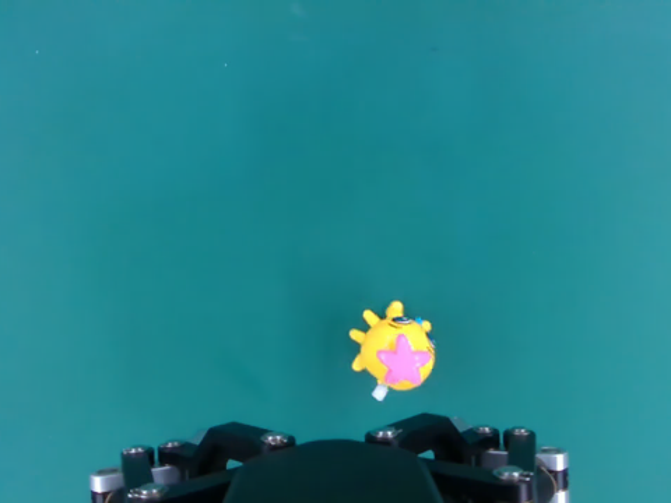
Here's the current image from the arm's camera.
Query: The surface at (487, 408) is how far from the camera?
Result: Looks like 0.452 m.
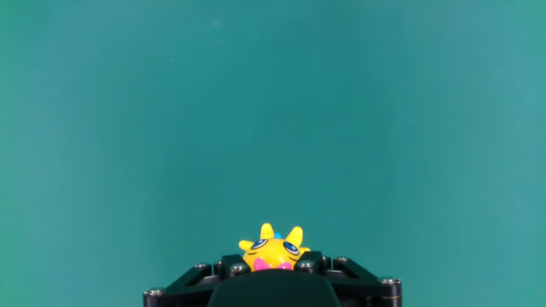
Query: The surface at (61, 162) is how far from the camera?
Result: Looks like 0.416 m.
